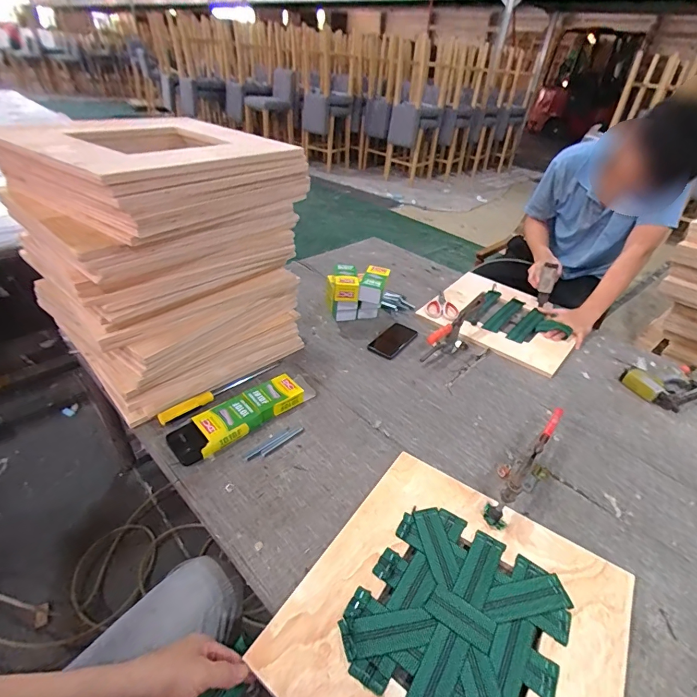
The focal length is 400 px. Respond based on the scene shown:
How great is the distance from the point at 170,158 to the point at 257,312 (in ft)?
1.239

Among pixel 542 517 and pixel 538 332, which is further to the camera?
pixel 538 332

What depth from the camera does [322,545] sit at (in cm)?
62.5

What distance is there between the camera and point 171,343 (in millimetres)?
779

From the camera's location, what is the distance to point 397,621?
21.31 inches

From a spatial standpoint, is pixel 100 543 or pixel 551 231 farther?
pixel 551 231

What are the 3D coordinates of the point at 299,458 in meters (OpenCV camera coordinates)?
(-0.094, 0.210, 0.761)

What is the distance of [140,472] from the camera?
131.7 centimetres

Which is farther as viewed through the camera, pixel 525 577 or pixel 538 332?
pixel 538 332

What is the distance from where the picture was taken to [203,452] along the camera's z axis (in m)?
0.746

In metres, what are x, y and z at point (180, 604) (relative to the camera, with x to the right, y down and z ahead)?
(-0.235, 0.359, 0.560)

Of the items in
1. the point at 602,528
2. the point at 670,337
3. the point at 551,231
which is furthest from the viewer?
the point at 670,337

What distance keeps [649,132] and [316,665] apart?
145.8 centimetres

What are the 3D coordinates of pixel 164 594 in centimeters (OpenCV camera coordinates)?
(-26.8, 35.8, 58.2)

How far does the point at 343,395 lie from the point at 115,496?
86.2cm

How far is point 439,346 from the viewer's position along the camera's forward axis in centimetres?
107.6

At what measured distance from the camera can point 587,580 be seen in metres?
0.604

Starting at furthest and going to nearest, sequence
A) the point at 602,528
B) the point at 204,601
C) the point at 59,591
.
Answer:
the point at 59,591, the point at 602,528, the point at 204,601

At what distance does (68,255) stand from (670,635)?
3.414 ft

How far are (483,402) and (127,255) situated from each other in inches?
30.77

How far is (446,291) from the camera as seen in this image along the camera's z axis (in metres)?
1.351

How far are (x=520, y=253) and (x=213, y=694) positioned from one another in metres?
1.599

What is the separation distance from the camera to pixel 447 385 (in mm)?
980
